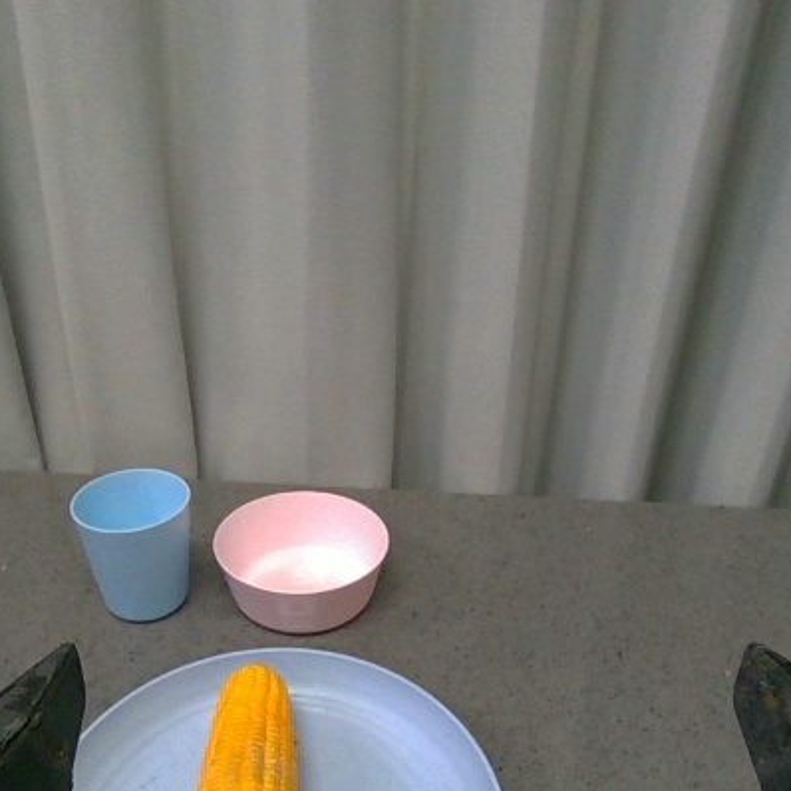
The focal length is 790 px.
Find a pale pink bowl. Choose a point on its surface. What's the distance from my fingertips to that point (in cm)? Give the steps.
Where the fingertips would meet: pixel (391, 664), depth: about 10.0 cm
Pale pink bowl: pixel (299, 555), depth: about 58.8 cm
Forward = object depth - fingertip depth = 58.8 - 10.0 = 48.8 cm
Right of the fingertips: about -3.0 cm
Down from the fingertips: about 2.9 cm
Total distance = sqrt(forward^2 + right^2 + down^2) = sqrt(48.8^2 + (-3.0)^2 + 2.9^2) = 49.0 cm
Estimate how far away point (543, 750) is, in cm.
43.9
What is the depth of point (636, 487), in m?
0.68
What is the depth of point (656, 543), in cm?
61.3
